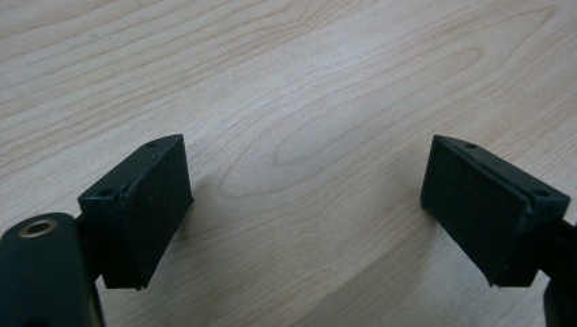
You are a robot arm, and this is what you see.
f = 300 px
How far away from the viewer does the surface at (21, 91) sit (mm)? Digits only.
115

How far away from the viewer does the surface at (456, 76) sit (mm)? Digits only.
122

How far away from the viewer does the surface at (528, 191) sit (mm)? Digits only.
59

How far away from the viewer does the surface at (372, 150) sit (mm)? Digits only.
108

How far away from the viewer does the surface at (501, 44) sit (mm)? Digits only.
130

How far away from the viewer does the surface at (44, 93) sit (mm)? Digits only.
116

